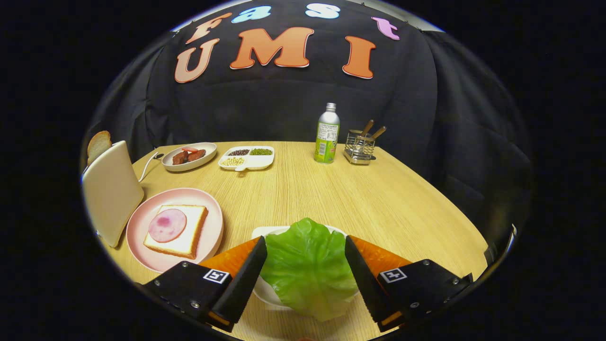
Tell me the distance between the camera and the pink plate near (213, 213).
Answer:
Approximately 0.221 meters.
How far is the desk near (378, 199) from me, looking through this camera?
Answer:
Approximately 0.321 meters.
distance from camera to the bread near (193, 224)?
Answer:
Approximately 0.179 meters.
